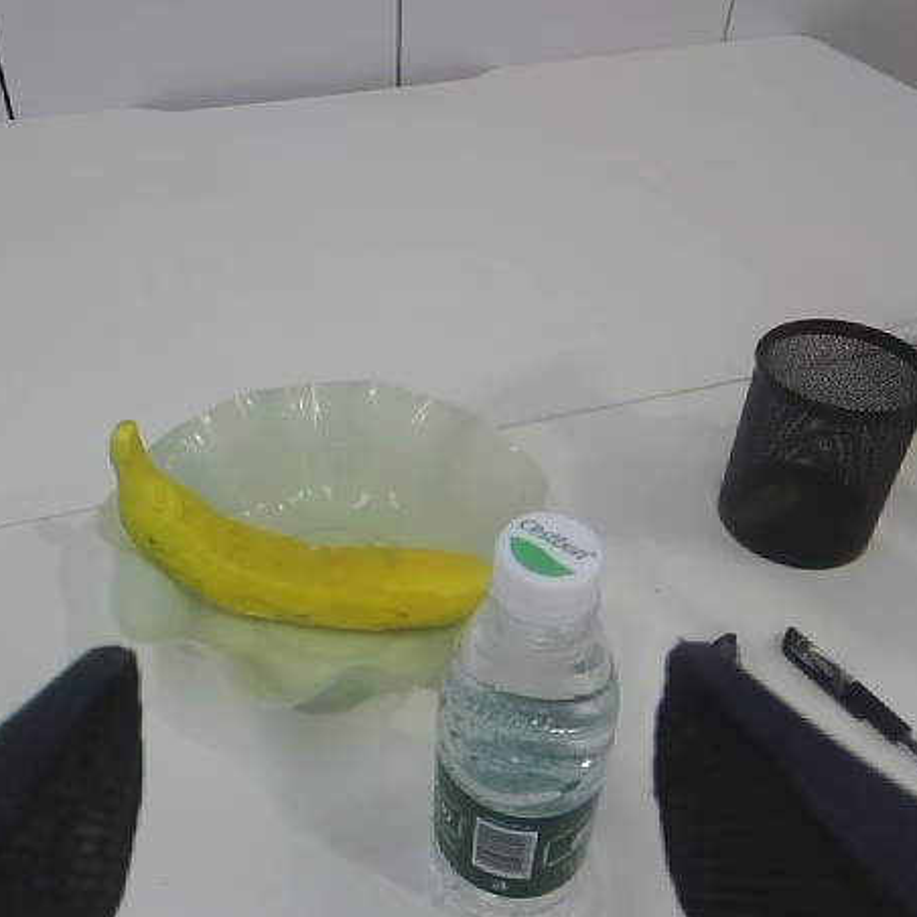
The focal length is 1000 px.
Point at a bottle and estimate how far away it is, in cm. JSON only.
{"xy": [524, 751], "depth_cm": 31.8}
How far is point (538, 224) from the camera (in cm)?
84.8
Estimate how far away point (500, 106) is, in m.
1.057
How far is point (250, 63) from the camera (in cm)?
104.3
